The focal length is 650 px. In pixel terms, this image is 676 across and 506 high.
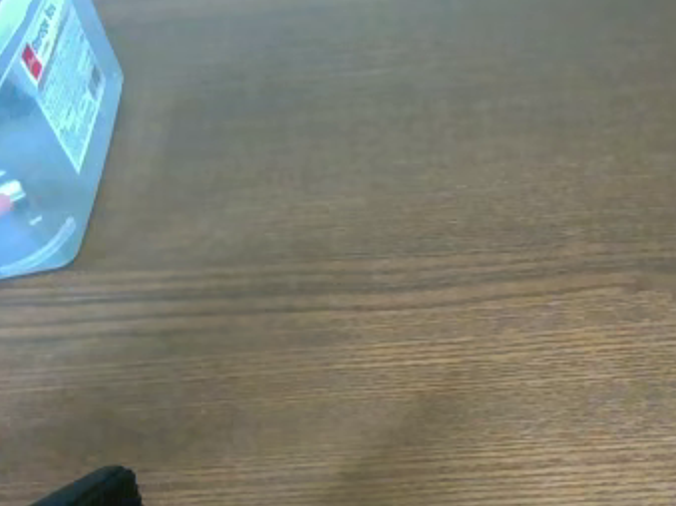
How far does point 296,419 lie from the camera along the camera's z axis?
9.64 inches

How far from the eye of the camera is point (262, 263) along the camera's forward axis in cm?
30.2

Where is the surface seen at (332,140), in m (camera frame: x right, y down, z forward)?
(-0.002, -0.060, 0.353)

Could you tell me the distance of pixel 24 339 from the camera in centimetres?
30.0

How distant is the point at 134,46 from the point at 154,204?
0.165 meters

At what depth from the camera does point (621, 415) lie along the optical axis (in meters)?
0.215

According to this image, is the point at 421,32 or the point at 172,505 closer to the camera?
the point at 172,505

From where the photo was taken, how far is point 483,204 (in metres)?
0.299

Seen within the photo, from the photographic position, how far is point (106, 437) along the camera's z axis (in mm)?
257

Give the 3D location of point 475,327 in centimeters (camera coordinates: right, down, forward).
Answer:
(5.5, 3.0, 25.4)

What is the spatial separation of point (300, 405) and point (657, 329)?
14.0cm

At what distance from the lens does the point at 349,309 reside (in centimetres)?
27.4

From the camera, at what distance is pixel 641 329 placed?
0.236 m

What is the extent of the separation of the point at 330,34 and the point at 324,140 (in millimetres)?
110

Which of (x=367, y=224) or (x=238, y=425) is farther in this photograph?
(x=367, y=224)

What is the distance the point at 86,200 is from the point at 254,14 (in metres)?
0.197

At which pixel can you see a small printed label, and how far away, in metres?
(54,48), 0.321 metres

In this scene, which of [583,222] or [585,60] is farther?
[585,60]
